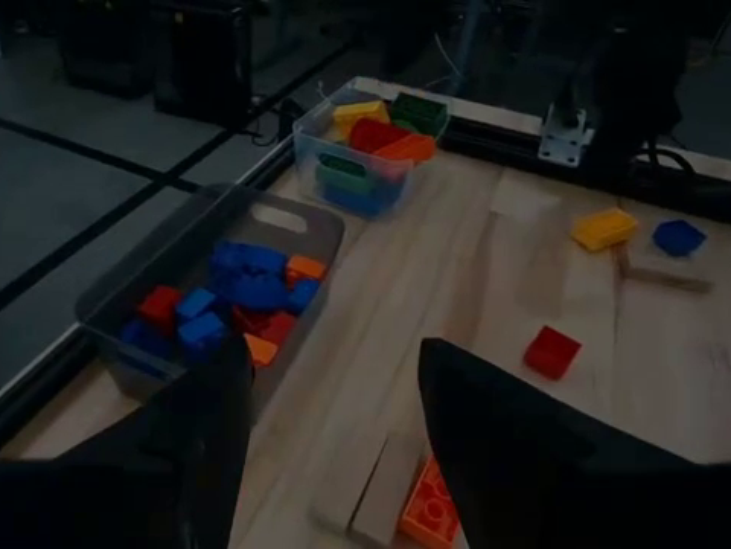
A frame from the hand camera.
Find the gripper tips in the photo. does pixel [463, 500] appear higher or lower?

In the photo, pixel [463, 500] appears lower than the gripper tips.

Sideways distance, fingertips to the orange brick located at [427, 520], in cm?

6.8 centimeters to the right.

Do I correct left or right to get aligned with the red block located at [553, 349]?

Pretty sure it's right.

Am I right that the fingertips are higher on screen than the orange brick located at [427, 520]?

Yes.

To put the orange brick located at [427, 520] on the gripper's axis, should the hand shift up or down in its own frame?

For pointing at the orange brick located at [427, 520], the required vertical shift in the gripper's frame is down.

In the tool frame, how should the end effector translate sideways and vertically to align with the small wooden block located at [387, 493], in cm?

To line the gripper up with the small wooden block located at [387, 493] in its own frame, it should move 4.8 centimeters to the right and 18.3 centimeters down.

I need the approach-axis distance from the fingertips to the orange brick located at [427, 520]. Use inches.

The orange brick located at [427, 520] is 5.2 inches ahead.

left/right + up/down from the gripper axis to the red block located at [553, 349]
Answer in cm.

To center the red block located at [553, 349] on the tool axis, the gripper moves 19.7 centimeters to the right and 13.4 centimeters down.

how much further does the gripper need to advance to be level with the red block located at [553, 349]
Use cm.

Still 25.8 centimeters.

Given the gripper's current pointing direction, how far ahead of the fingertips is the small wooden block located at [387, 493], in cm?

15.5 centimeters or so.

